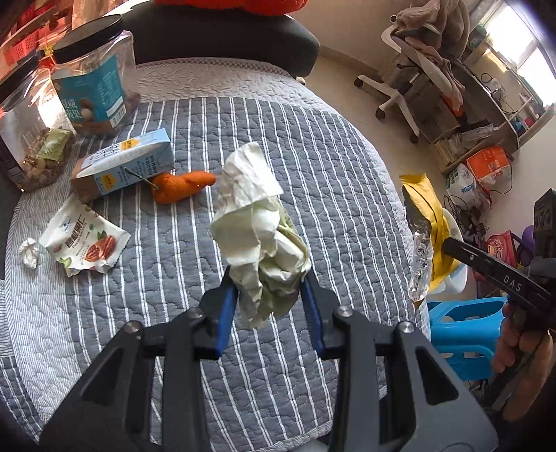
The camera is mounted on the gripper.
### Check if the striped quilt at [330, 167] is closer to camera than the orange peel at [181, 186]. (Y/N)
N.

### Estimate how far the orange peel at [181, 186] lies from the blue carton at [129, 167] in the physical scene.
About 0.061 m.

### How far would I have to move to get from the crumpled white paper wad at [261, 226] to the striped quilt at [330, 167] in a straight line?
About 0.255 m.

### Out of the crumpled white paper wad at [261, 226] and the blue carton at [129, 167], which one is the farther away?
The blue carton.

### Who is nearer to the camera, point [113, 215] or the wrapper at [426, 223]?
The wrapper at [426, 223].

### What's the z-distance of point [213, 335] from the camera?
About 0.067 m.

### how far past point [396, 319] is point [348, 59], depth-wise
About 0.977 m.

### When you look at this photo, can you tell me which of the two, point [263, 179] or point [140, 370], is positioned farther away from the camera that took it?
Point [263, 179].

